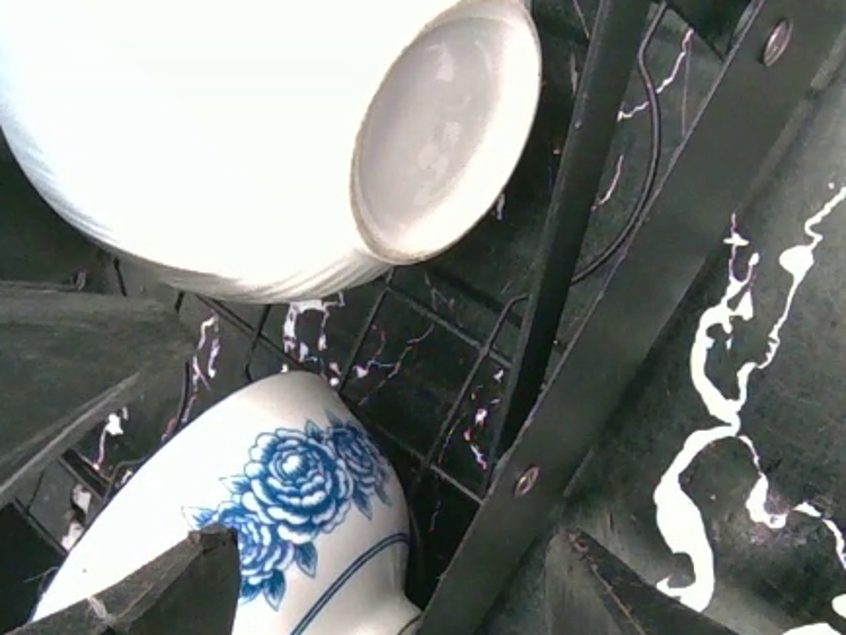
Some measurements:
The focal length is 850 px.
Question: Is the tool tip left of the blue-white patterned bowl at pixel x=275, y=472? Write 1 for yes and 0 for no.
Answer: 0

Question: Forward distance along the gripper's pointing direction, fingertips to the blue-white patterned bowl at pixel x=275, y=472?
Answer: 0.030m

